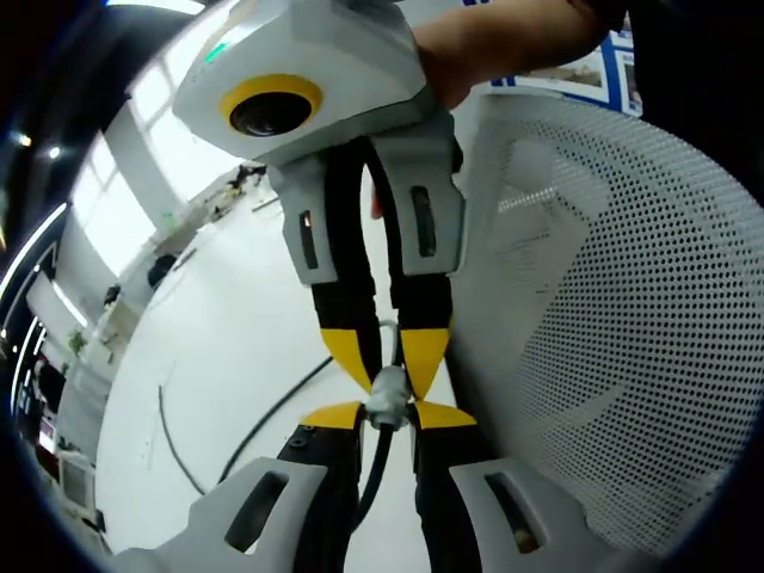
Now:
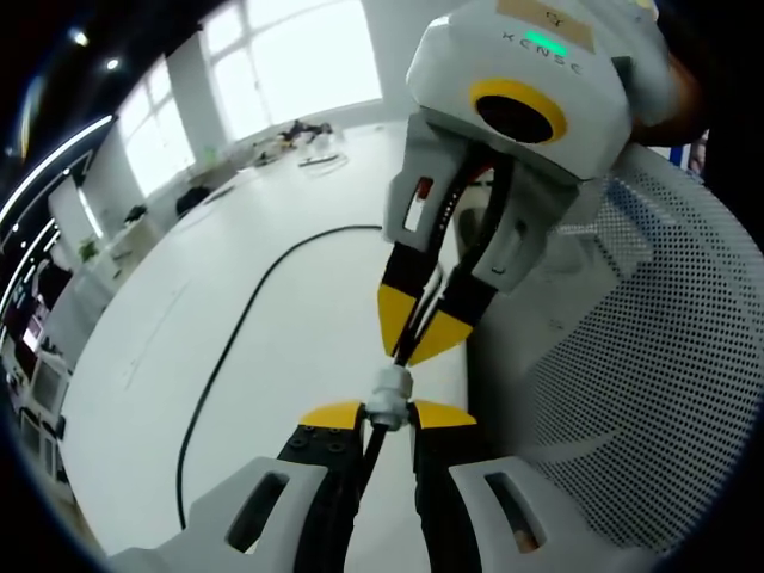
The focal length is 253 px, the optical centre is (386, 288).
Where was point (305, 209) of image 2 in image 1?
[267, 253]
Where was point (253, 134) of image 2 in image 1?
[203, 190]
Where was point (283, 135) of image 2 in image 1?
[231, 184]
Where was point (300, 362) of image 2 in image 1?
[298, 403]
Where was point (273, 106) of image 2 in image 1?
[216, 157]
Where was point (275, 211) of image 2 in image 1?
[241, 263]
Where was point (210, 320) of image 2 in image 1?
[209, 385]
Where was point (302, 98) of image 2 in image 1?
hidden
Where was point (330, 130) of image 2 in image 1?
hidden
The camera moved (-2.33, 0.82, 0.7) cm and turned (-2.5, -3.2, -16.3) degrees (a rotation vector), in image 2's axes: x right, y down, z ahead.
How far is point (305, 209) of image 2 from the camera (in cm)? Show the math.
Match in image 1: (267, 253)
Lens distortion: too large to triangulate
Estimated depth ≈ 58.0 cm
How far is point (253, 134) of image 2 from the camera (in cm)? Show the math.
Match in image 1: (203, 190)
Lens distortion: too large to triangulate
Estimated depth ≈ 191.3 cm
